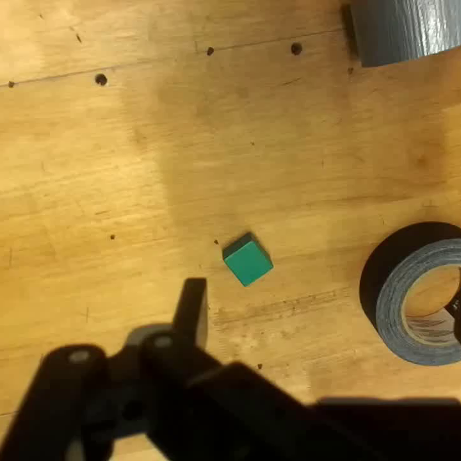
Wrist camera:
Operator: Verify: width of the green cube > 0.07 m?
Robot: no
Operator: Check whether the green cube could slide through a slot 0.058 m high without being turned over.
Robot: yes
